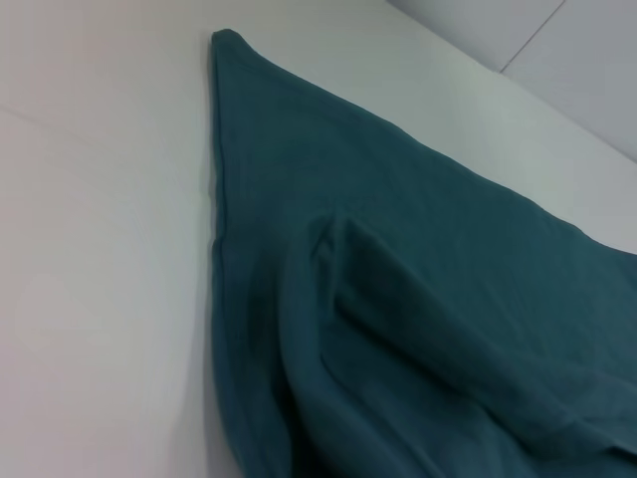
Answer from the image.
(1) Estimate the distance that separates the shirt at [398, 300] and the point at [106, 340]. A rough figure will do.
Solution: Straight line: 167 millimetres.
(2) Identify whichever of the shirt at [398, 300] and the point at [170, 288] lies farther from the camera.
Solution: That's the shirt at [398, 300].
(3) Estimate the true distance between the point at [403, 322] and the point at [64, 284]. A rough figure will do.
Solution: About 181 millimetres.
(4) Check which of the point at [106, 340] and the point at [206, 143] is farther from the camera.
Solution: The point at [206, 143].
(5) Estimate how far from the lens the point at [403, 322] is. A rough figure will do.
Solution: 341 millimetres, roughly.
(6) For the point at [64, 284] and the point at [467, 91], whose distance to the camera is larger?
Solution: Probably the point at [467, 91].
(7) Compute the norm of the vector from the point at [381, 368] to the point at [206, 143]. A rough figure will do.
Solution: 168 millimetres or so.
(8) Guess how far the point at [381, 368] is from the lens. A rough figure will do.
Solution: 318 millimetres from the camera.
